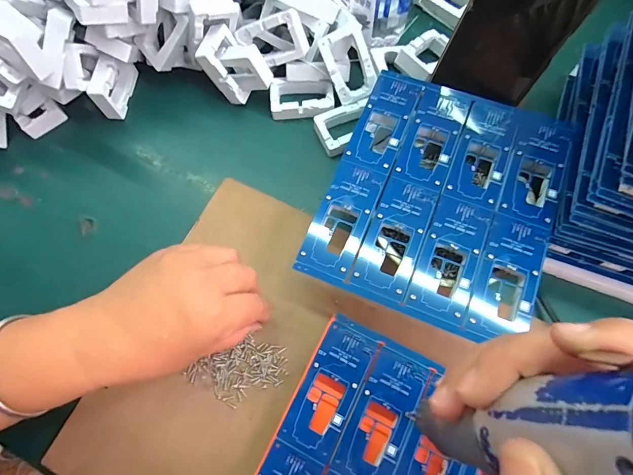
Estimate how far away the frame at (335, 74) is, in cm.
34.4
